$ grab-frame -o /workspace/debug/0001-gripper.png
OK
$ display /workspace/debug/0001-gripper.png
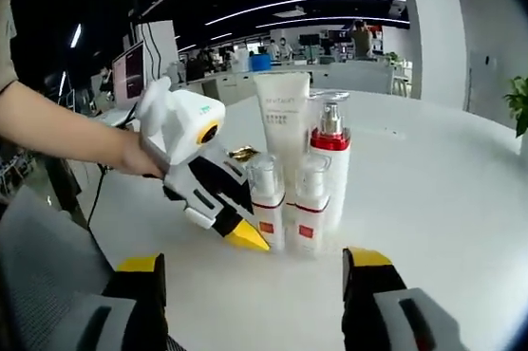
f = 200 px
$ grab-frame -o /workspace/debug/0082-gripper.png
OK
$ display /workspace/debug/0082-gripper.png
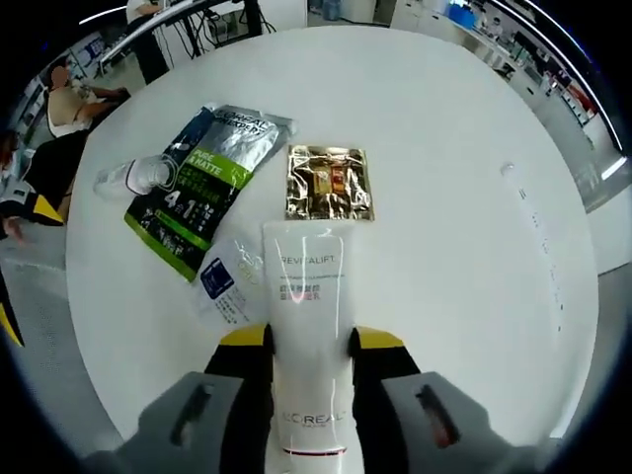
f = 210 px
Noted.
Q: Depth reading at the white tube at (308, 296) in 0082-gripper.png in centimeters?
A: It's roughly 11.4 cm from the lens.
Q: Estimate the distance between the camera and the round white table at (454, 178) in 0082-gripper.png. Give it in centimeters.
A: That's 16.0 cm.
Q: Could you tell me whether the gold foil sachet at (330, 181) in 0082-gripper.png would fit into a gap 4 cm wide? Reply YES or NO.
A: NO
